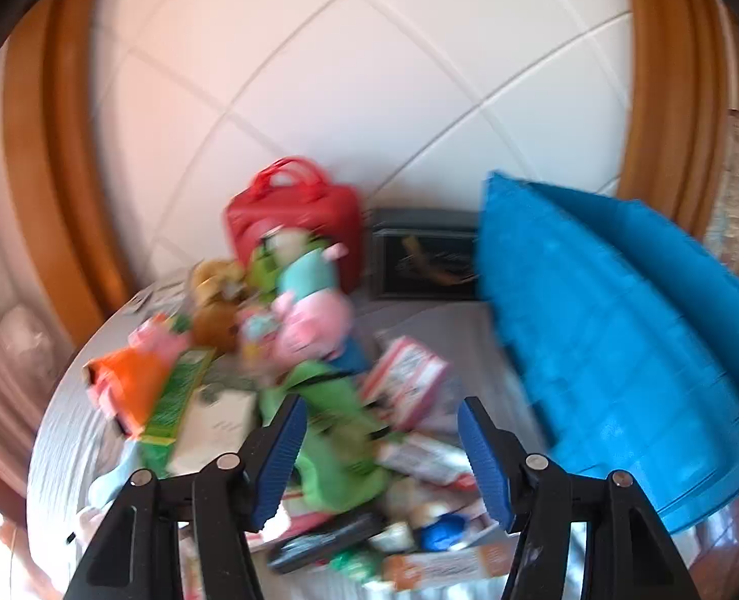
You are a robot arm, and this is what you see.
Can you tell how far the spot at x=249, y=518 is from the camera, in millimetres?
I'd estimate 58 millimetres.

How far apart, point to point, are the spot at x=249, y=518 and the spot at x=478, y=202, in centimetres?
Around 81.3 centimetres, point to point.

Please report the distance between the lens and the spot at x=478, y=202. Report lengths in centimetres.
Its depth is about 74.6 centimetres.

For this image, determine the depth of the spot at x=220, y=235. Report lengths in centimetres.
Close to 76.9 centimetres.

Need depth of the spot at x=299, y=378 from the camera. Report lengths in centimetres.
Its depth is about 37.7 centimetres.

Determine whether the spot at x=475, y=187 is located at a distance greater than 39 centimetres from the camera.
Yes.

